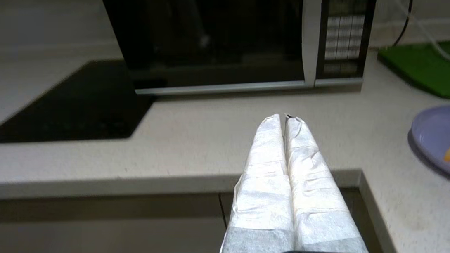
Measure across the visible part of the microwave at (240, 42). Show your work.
True span ≈ 47.6 cm
Edge pixels: (118, 42), (368, 42)
Apparent span = 368 - 118 = 250 px
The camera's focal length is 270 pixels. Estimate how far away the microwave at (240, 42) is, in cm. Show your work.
Distance from the camera = focal length × true span / apparent span = 270 × 47.6 / 250 = 51.4 cm
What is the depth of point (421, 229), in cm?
30.5
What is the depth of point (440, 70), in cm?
62.9
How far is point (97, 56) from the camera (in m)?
0.840
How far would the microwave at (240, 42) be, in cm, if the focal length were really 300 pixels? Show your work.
Distance from the camera = focal length × true span / apparent span = 300 × 47.6 / 250 = 57.1 cm
